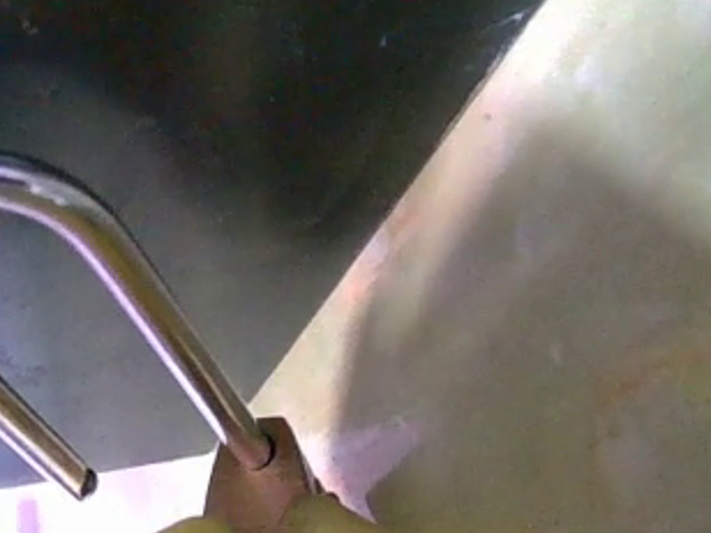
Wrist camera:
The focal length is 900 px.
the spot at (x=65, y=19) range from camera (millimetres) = 70
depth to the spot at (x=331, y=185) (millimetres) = 100
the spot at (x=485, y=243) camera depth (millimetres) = 90
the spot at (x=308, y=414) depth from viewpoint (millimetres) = 137
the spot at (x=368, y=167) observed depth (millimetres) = 98
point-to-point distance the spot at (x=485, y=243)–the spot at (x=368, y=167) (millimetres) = 16
